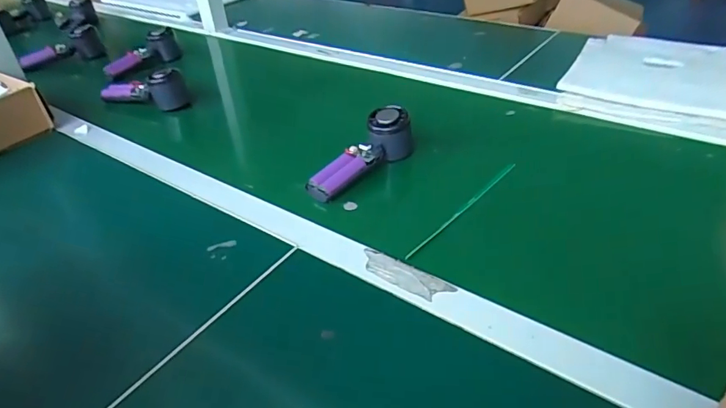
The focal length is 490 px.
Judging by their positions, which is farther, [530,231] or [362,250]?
[530,231]

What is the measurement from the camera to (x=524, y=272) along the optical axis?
78.4cm

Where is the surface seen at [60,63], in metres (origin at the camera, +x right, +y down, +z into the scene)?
(-0.620, -0.288, 0.993)

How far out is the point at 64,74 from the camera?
39.19 inches

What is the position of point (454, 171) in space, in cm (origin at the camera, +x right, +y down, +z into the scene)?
(14.8, -5.3, 78.3)

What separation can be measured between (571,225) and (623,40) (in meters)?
0.379

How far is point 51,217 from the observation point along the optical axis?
0.736 metres

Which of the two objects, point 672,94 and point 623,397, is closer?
point 623,397

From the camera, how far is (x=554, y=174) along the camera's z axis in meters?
0.722

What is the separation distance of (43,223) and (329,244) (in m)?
0.500

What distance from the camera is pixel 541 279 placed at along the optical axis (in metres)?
0.780

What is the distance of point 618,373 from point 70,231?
0.760 metres

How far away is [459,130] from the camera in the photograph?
771 mm

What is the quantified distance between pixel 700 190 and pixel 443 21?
1.908ft

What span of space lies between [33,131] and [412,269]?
2.008 feet

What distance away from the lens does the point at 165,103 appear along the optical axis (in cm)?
79.1

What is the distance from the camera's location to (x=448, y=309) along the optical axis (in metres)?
0.422

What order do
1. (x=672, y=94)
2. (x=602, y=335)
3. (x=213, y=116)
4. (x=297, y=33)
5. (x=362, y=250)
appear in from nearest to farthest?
(x=362, y=250)
(x=672, y=94)
(x=602, y=335)
(x=297, y=33)
(x=213, y=116)

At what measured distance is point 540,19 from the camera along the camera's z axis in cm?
124.3

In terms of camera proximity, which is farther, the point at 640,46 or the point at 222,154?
the point at 222,154

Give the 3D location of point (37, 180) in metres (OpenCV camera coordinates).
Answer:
(-0.478, -0.035, 0.712)

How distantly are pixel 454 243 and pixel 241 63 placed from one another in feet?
2.140

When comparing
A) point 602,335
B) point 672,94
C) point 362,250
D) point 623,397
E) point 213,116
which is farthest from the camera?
point 213,116
